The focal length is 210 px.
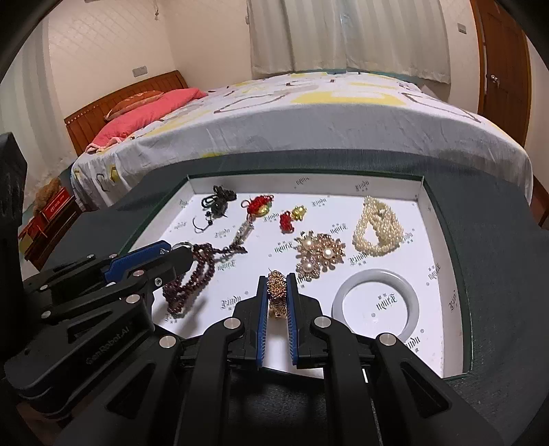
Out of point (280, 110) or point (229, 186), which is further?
point (280, 110)

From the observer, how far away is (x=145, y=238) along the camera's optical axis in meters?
0.228

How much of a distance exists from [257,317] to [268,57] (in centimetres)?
188.9

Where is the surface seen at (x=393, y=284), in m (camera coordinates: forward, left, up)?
(0.150, -0.095, -0.044)

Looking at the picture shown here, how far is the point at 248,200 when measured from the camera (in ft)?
0.888

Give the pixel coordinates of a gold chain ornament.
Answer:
(277, 292)

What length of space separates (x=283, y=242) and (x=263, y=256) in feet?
0.084

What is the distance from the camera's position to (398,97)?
15.05 inches

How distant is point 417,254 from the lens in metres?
0.167

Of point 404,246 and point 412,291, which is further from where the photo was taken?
point 404,246

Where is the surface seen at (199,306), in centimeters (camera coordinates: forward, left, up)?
(17.0, 7.0, -6.9)

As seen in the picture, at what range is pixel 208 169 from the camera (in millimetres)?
405

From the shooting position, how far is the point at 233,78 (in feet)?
5.093

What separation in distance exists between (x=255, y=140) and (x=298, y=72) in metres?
1.400

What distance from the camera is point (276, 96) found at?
1.795ft

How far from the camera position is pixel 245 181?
272mm

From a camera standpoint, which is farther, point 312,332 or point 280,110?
point 280,110

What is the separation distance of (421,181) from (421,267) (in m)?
0.106

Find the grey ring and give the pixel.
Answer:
(377, 304)
